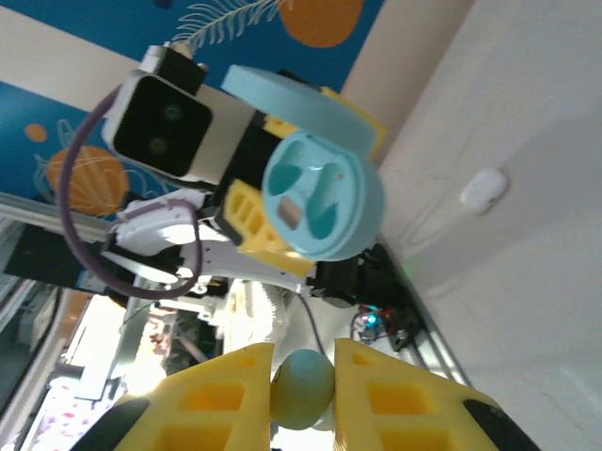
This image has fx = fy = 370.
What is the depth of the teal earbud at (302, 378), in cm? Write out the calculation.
True size ≈ 1.7 cm
Edge pixels: (302, 349), (302, 428)
Size in pixels = 428 - 349 = 79 px
Depth = focal length · true size / size in pixels = 370 · 1.7 / 79 = 8.0 cm
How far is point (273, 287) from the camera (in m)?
1.015
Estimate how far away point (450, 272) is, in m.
0.496
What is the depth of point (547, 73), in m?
0.442
